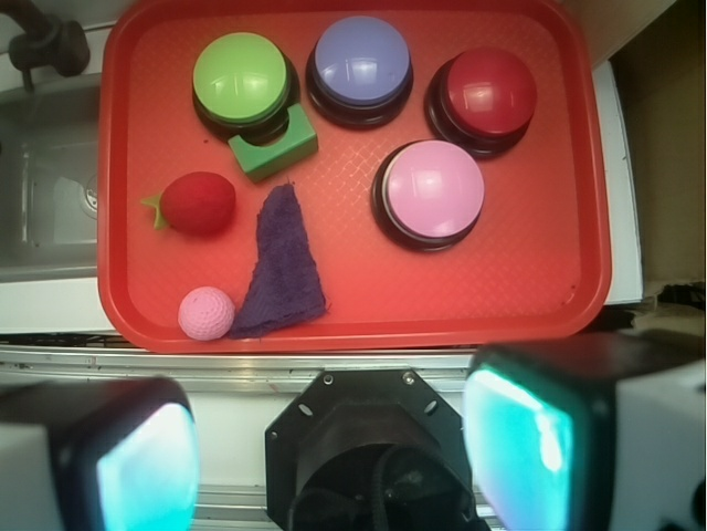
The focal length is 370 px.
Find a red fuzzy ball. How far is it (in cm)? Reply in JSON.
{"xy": [201, 202], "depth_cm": 25.8}
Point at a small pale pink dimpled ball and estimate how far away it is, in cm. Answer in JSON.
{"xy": [207, 313], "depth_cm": 25.7}
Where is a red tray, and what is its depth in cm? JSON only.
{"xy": [519, 277], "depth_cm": 29.0}
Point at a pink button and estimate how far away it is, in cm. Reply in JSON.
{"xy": [433, 190], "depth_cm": 25.7}
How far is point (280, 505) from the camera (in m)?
0.256
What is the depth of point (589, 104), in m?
0.287
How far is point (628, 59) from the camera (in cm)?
30.2
